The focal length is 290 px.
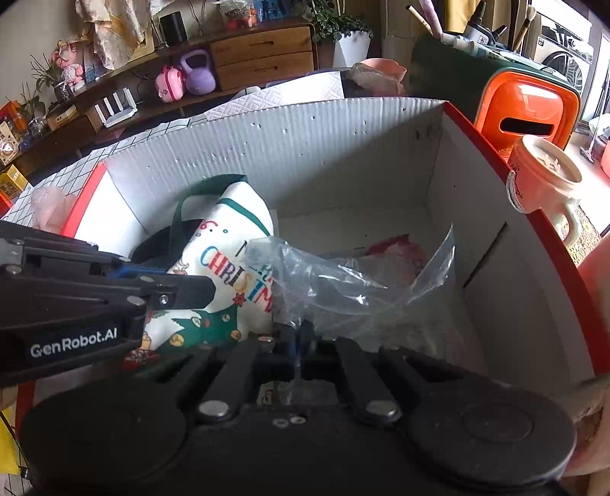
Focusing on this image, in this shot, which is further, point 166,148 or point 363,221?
point 363,221

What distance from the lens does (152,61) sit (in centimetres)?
107.6

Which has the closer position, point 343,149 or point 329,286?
point 329,286

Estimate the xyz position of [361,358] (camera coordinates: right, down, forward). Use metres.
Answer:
(0.020, 0.032, 0.087)

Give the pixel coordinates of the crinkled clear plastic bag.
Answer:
[342,281]

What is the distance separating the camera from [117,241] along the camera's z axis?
0.620 feet

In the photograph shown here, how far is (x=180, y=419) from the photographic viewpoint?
0.170ft

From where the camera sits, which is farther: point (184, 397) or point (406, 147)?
point (406, 147)

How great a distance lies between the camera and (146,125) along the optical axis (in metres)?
1.42

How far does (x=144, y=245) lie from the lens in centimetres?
19.8

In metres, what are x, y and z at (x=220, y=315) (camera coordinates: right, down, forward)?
(-0.043, 0.031, 0.150)

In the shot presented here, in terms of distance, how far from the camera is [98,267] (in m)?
0.12

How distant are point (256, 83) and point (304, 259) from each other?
1407 mm

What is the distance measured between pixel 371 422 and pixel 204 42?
1.54 meters

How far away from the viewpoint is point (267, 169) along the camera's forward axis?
0.21 m

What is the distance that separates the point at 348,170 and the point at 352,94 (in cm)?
13.0

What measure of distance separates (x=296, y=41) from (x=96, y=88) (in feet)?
3.88

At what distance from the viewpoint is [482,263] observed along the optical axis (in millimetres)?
159

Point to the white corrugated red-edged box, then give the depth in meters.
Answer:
[342, 144], 0.194 meters
